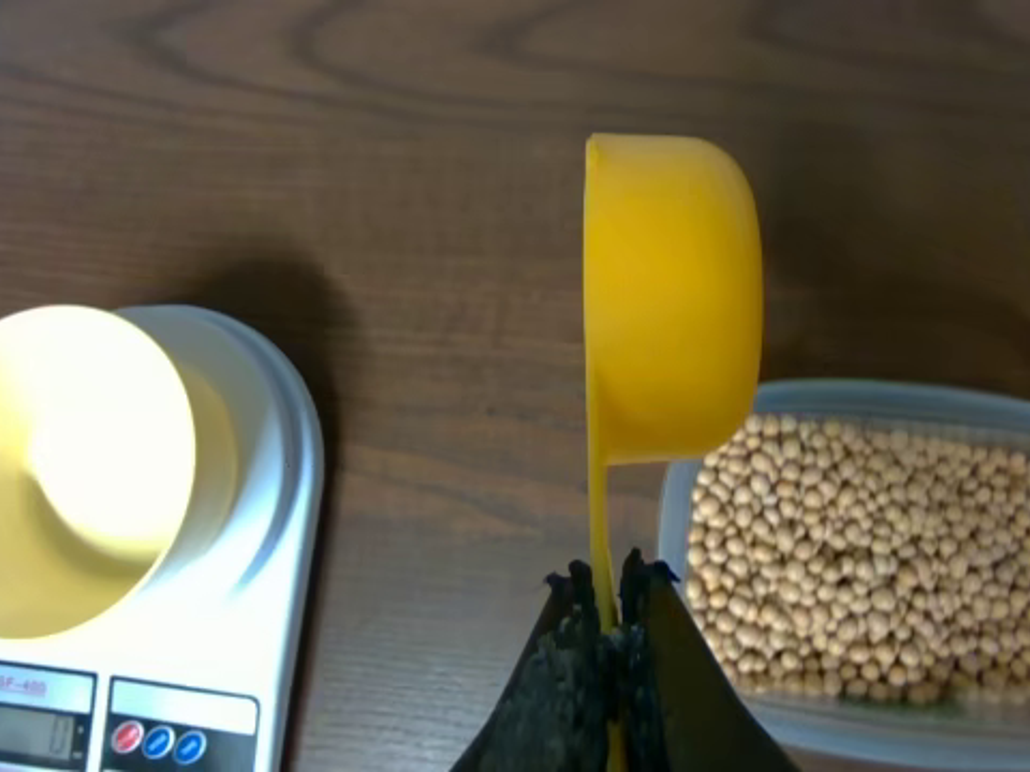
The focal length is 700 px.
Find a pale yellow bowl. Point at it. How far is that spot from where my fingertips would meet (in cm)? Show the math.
Where the fingertips would meet: at (590, 638), depth ≈ 9.5 cm
Pale yellow bowl: at (52, 466), depth ≈ 28.6 cm
Ahead = object depth - fingertip depth = 28.6 - 9.5 = 19.1 cm
Right of the fingertips ≈ -22.3 cm
Down from the fingertips ≈ 0.0 cm
Straight-line distance = √(ahead² + right² + down²) = √(19.1² + (-22.3)² + 0.0²) = 29.4 cm
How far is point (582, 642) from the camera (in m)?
0.079
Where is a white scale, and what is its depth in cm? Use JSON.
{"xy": [273, 535], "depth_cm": 28.8}
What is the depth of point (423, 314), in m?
0.331
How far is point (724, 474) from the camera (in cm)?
23.9
